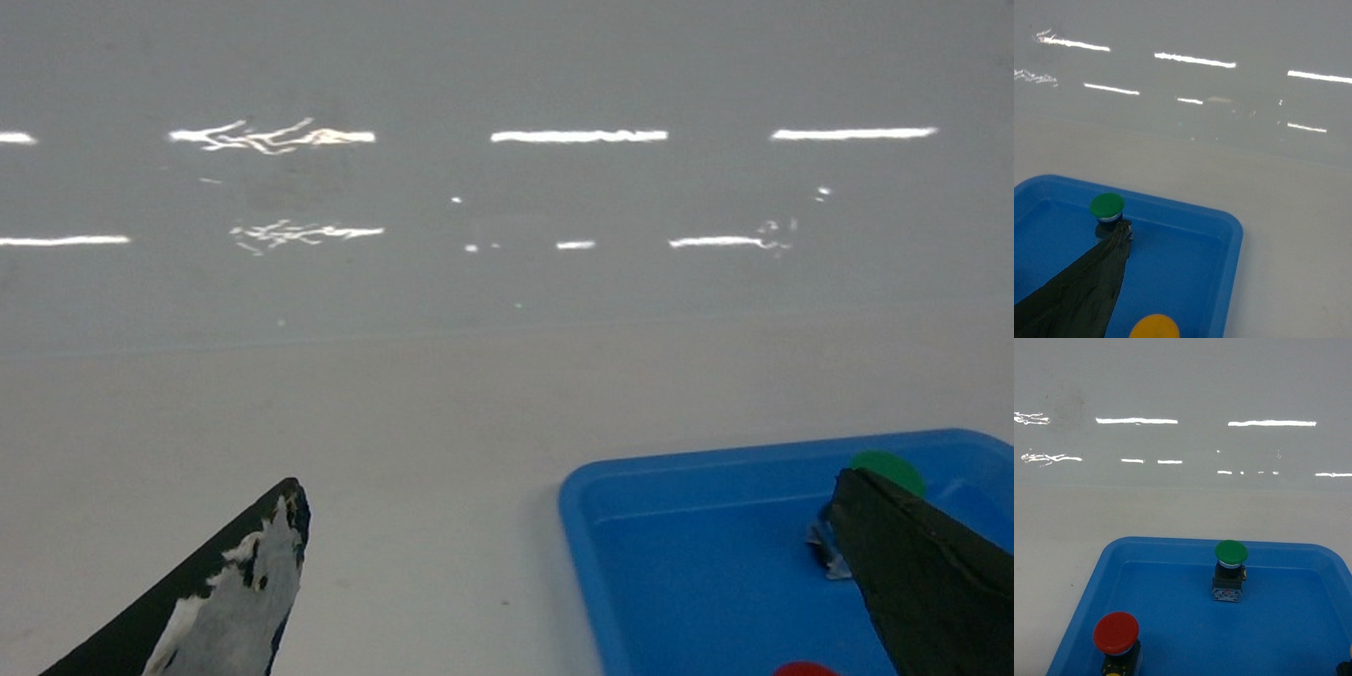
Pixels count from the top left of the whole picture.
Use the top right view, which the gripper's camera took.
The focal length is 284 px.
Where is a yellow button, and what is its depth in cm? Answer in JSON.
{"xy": [1155, 327], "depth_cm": 22.3}
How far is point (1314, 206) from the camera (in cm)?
46.9
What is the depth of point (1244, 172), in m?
0.527
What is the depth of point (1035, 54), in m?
0.614
